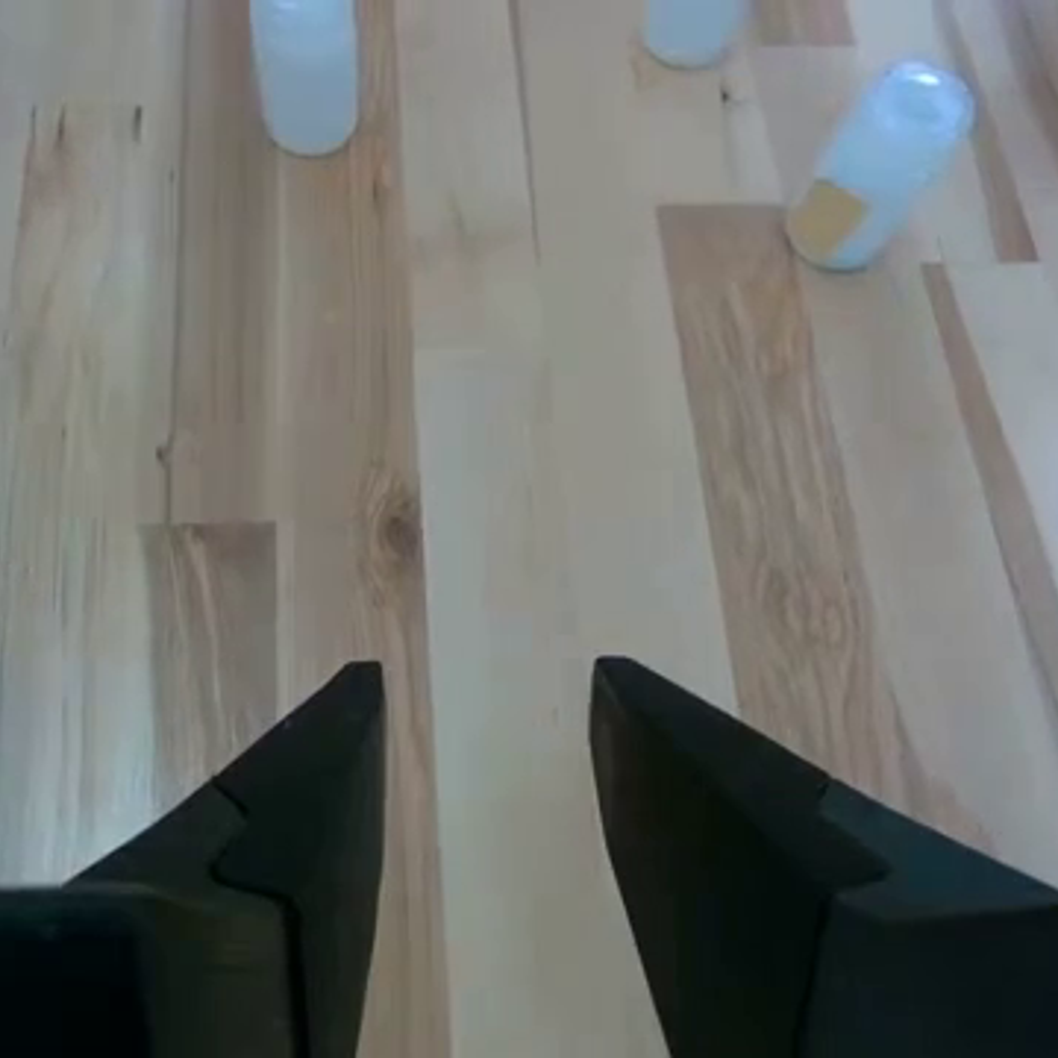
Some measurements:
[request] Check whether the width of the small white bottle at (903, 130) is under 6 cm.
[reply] Yes
